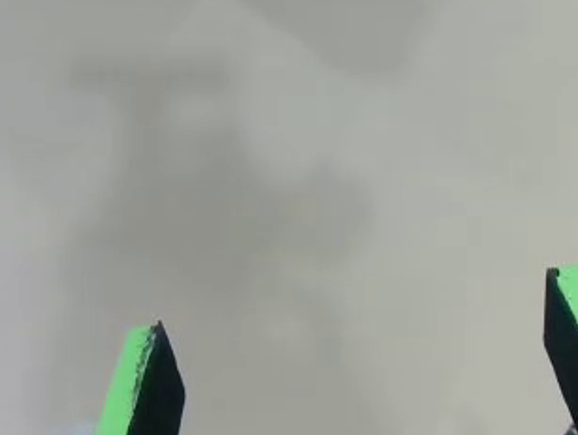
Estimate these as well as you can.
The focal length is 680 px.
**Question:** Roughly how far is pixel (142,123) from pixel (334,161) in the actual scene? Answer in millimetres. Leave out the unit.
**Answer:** 105

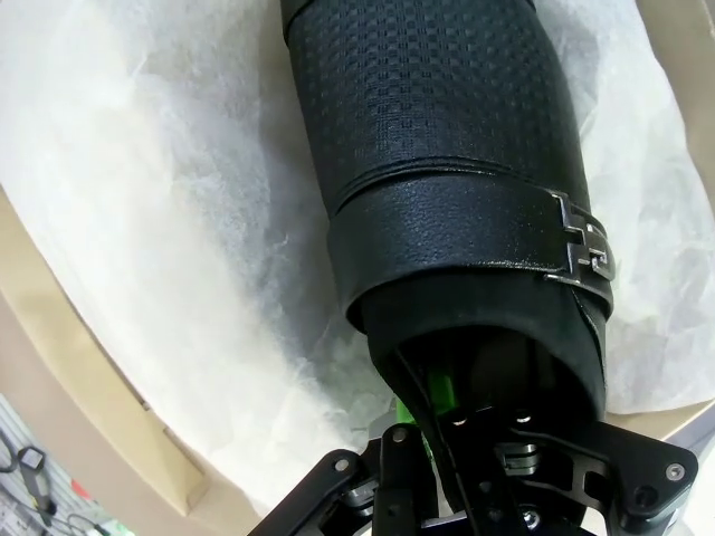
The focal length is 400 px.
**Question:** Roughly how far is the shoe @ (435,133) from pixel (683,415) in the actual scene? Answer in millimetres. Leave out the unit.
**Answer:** 219

